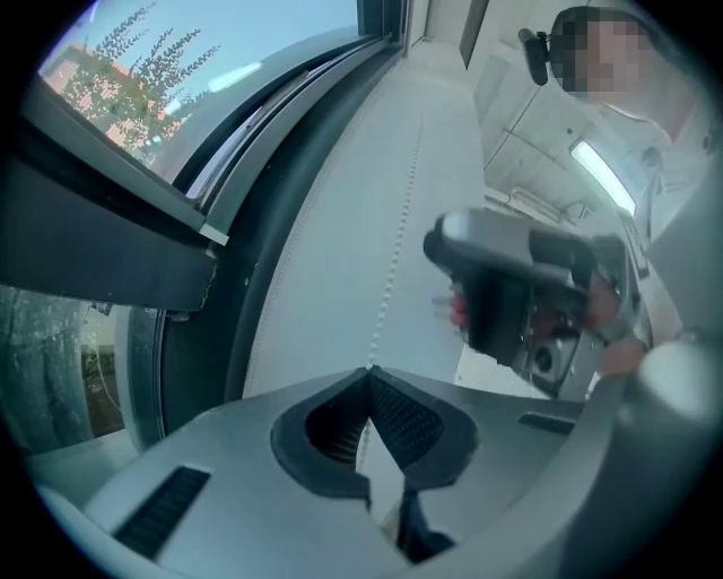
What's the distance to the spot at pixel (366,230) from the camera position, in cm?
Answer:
Approximately 18.7 cm.
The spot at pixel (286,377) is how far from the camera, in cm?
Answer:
Approximately 17.0 cm.
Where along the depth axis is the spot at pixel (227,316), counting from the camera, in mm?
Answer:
Approximately 146 mm.
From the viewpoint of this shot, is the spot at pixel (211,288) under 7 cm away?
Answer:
No.
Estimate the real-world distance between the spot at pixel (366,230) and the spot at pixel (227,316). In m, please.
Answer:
Approximately 0.175 m.
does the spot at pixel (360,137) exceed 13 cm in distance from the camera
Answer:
Yes.
